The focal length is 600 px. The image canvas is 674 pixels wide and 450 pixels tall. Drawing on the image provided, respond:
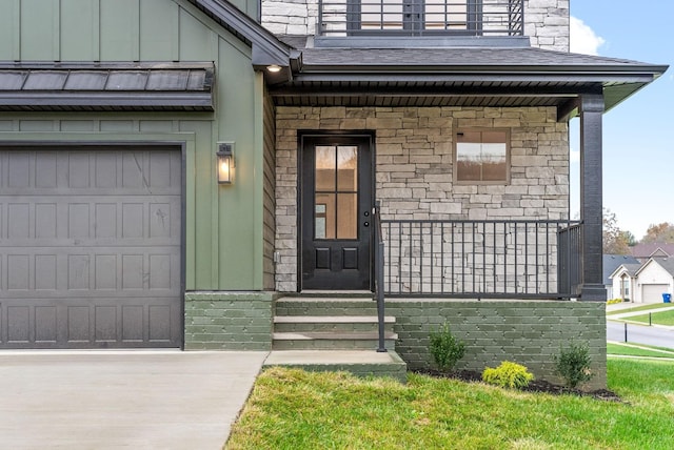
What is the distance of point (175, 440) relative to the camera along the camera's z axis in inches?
125

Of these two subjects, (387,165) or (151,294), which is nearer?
(151,294)

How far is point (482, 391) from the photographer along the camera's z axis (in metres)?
4.94

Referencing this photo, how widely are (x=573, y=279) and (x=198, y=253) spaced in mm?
4013

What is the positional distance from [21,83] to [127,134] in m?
1.06

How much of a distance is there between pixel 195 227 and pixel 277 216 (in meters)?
1.71

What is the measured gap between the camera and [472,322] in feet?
20.9

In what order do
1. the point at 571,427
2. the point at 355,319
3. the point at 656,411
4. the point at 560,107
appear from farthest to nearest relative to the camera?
1. the point at 560,107
2. the point at 355,319
3. the point at 656,411
4. the point at 571,427

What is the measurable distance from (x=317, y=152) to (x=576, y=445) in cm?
475

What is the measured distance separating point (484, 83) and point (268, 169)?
249 cm

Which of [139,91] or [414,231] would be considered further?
[414,231]

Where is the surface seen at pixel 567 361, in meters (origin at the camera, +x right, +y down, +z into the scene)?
(2.25, 1.33, 5.81)

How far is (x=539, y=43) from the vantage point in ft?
25.2

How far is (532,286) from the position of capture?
7312 mm

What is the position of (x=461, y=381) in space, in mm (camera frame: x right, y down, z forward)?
(1147, 1437, 5473)

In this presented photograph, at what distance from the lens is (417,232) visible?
7.39 meters

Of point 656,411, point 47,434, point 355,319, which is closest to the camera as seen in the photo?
point 47,434

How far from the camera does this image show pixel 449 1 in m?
7.86

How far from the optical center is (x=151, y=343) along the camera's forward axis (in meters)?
5.83

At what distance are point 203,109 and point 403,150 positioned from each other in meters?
2.70

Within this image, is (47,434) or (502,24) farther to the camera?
(502,24)

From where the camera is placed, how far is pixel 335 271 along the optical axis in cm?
742

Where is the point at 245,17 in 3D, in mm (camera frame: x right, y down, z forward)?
(-856, -1955, 5598)
